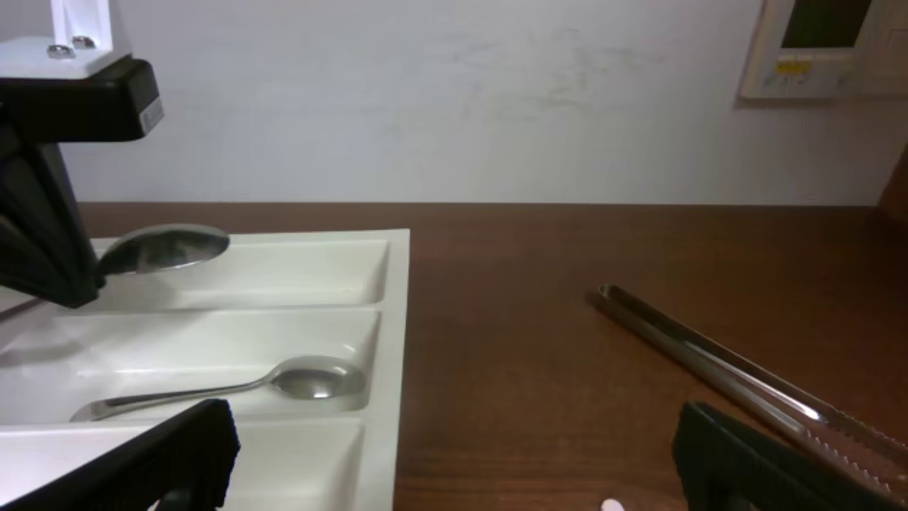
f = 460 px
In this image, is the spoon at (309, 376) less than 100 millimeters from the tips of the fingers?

no

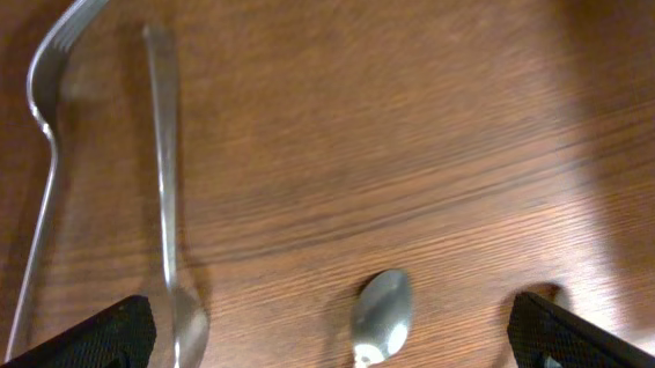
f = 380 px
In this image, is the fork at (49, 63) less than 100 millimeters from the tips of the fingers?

no

